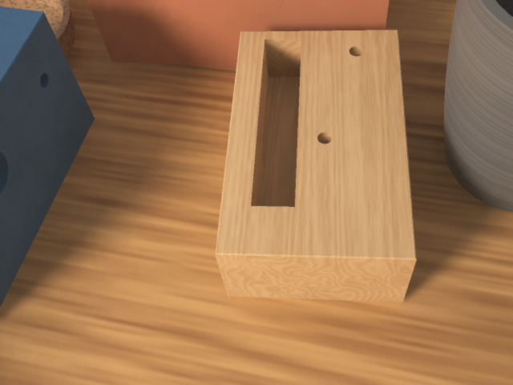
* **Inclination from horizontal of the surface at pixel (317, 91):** 0°
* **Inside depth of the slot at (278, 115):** 1 inch
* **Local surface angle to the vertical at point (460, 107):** 6°
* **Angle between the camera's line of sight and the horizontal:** 57°
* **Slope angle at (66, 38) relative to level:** 82°
